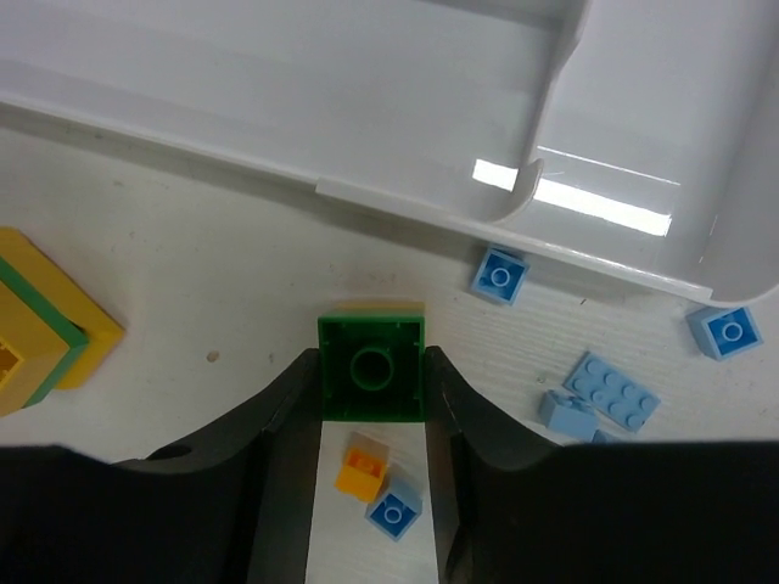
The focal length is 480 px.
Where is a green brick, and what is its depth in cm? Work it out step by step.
Location: (371, 349)
Endpoints: (371, 309), (371, 420)
Size in pixels = 420 - 309 = 111 px
Actual size: about 3.3 cm
Depth = focal length * actual size / size in pixels = 480 * 3.3 / 111 = 14.3 cm
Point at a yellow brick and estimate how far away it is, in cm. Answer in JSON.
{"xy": [37, 268], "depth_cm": 18.1}
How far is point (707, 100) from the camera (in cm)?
16.4
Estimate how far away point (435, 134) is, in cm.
17.2
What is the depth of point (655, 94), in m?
0.17
